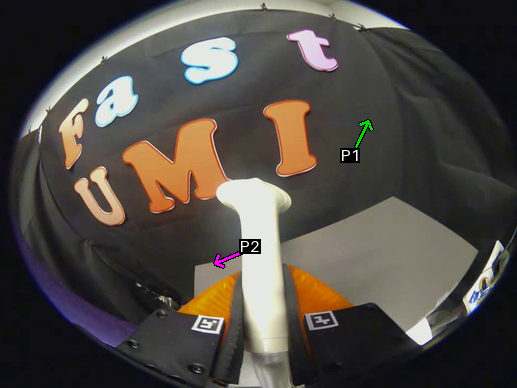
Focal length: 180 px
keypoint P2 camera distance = 34.0 cm
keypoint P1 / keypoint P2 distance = 84.3 cm
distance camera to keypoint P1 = 61.6 cm
